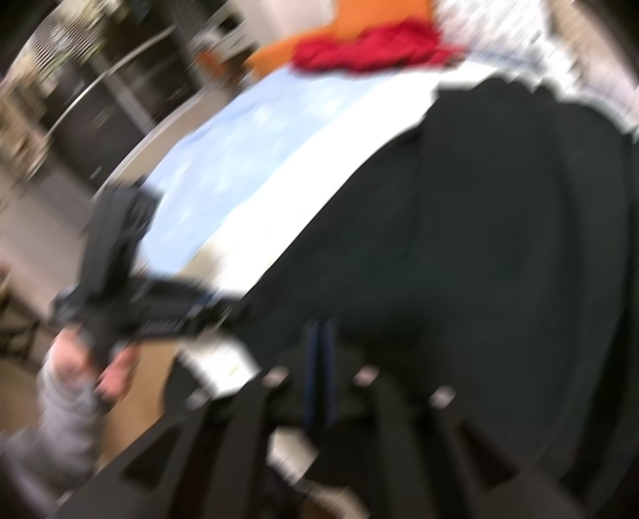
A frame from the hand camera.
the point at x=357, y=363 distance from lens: 9.5 cm
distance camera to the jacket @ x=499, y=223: 17.1 cm
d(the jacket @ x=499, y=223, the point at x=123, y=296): 30.6 cm
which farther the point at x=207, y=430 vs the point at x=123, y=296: The point at x=123, y=296
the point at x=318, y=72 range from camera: 55.7 cm
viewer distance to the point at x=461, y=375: 13.6 cm
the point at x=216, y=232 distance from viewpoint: 31.8 cm
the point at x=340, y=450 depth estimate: 14.3 cm
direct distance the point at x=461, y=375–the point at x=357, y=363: 9.7 cm
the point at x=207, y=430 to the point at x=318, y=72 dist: 79.9 cm
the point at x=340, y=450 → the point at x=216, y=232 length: 29.8 cm
